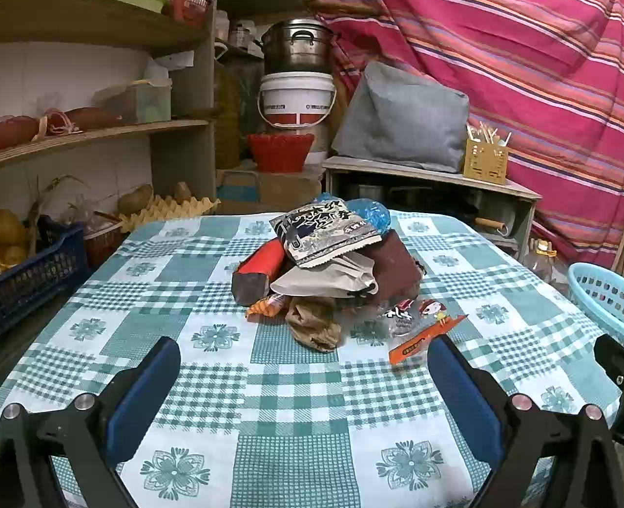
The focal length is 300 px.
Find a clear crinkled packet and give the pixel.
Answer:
(405,318)

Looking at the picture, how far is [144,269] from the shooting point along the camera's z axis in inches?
15.85

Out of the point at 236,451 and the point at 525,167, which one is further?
the point at 525,167

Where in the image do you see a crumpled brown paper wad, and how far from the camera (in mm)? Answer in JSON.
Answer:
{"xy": [315, 325], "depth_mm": 276}

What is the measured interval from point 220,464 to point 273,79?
117.2 cm

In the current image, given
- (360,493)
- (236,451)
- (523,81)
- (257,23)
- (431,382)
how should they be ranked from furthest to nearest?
(257,23) → (523,81) → (431,382) → (236,451) → (360,493)

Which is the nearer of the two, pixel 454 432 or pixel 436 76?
pixel 454 432

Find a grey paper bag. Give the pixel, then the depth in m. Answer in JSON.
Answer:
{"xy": [332, 278], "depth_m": 0.264}

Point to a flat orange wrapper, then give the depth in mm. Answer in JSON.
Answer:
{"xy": [423, 338], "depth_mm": 243}

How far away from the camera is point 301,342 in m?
0.28

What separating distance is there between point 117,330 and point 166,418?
141 millimetres

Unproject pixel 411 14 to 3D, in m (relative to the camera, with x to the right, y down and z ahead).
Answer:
(0.438, -1.023, 0.937)

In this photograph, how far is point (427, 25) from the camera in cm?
92.8

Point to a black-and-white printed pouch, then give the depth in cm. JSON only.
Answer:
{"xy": [327, 234], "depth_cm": 31.0}

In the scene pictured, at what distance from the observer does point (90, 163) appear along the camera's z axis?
0.66 metres

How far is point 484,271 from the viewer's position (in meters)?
0.42

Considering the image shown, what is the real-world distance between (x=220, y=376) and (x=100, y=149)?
815 mm

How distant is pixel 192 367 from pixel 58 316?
8.47 inches

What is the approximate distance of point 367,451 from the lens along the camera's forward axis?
0.571 feet

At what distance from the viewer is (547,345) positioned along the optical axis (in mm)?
254

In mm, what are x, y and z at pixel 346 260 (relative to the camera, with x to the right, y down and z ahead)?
(33, 6, 289)

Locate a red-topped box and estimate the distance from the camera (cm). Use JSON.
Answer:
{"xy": [256, 271], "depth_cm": 30.1}

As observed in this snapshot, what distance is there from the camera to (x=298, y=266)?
11.59 inches
